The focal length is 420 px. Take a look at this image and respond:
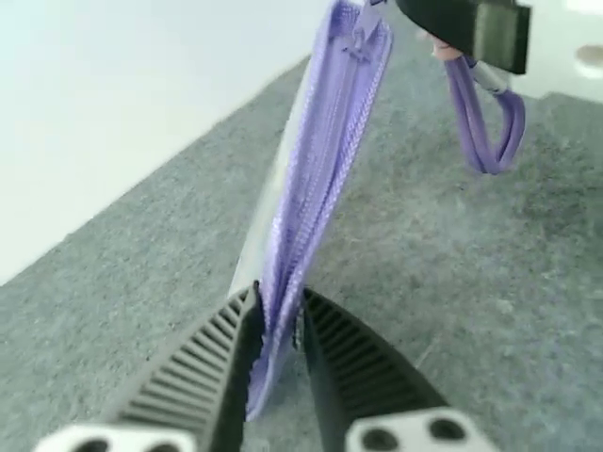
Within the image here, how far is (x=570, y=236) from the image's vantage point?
275mm

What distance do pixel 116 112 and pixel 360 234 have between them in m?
0.29

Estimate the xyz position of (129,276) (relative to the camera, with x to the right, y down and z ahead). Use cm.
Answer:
(-15.5, 4.6, 38.9)

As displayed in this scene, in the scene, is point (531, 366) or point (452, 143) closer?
point (531, 366)

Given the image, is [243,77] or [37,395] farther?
[243,77]

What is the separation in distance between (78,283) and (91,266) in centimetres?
2.1

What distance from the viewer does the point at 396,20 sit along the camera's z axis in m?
0.55

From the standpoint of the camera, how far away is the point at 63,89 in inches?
16.15

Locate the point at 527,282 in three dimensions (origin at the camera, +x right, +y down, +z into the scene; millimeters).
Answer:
(140, 34, 264)

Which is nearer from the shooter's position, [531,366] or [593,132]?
[531,366]

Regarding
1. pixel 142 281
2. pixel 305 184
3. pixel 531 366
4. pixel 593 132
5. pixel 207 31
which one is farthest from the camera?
pixel 207 31

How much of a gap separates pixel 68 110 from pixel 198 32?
159mm

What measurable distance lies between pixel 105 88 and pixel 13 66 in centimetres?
7.9

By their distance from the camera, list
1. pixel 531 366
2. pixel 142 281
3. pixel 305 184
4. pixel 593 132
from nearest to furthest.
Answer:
1. pixel 305 184
2. pixel 531 366
3. pixel 593 132
4. pixel 142 281

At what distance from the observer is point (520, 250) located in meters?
0.28

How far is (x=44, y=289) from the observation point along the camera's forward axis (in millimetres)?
417

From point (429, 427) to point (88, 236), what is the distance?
1.491 feet

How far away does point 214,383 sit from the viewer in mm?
86

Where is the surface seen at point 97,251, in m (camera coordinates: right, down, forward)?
(-0.204, 0.026, 0.431)

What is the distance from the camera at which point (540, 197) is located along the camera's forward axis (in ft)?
0.99

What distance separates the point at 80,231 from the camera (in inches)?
18.36

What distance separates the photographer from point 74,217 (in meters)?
0.47

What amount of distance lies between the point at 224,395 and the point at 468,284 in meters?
0.23
